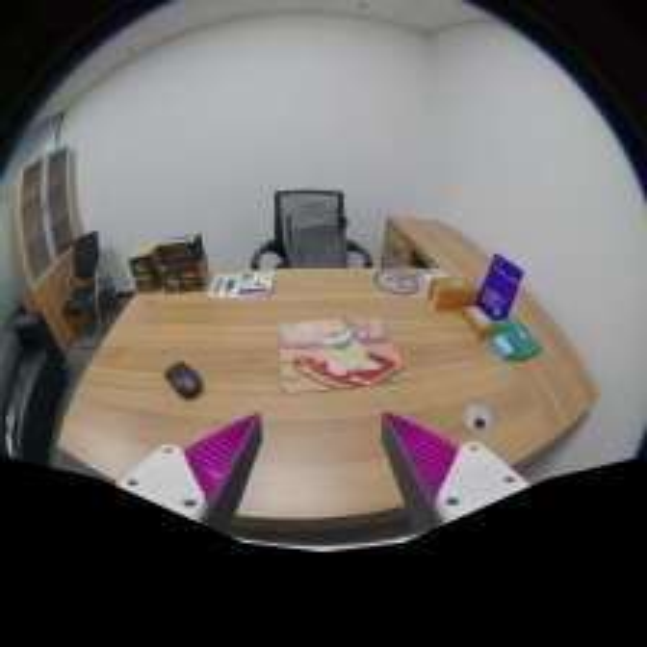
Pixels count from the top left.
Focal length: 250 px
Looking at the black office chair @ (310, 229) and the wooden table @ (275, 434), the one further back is the black office chair.
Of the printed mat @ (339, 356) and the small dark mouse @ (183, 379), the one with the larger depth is the printed mat.
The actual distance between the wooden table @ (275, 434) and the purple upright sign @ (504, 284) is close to 737mm.
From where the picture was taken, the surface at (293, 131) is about 1354mm away.
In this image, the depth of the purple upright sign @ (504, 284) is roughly 621mm.
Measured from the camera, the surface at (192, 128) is 1197mm away.
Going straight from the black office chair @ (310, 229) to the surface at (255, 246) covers 723mm.
